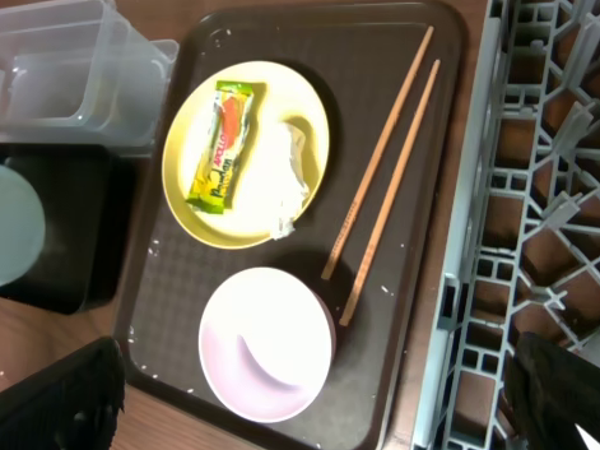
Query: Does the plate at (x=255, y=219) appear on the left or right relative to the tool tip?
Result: Left.
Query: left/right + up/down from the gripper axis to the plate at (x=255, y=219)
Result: Left by 2.1 in, then down by 3.7 in.
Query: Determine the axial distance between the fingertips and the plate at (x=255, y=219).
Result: 11.4 in.
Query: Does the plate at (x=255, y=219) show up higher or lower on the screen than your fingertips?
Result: Higher.
